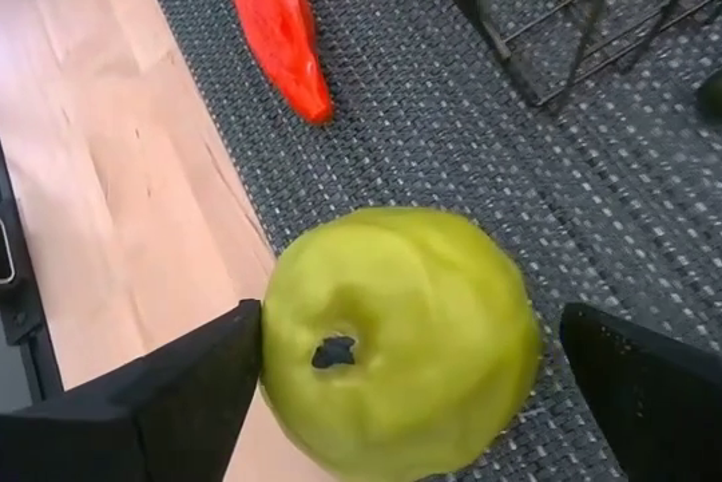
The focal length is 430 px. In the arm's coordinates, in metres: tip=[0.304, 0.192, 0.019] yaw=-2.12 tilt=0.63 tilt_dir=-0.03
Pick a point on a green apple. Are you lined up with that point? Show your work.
Green apple: at (403, 340)
Going straight down, the gripper lands at: (419, 317)
Error right in the picture ≈ 0.002 m
Error up in the picture ≈ -0.005 m
Picture right, in the arm's axes = (cos(yaw), sin(yaw)) = (cos(-2.12), sin(-2.12)) = (-0.522, -0.853)
Picture up, in the arm's axes = (-sin(yaw), cos(yaw)) = (0.853, -0.522)
Move = error right × picture right + error up × picture up = 0.002 × (-0.522, -0.853) + (-0.005) × (0.853, -0.522) = (-0.005, 0.001) m
Target = tip + move = (0.304, 0.192) + (-0.005, 0.001) = (0.299, 0.193) m
Length of the move = √((-0.005)² + 0.001²) = 0.005 m
Lined up (within 0.02 m)? 0.005 < 0.02, so yes
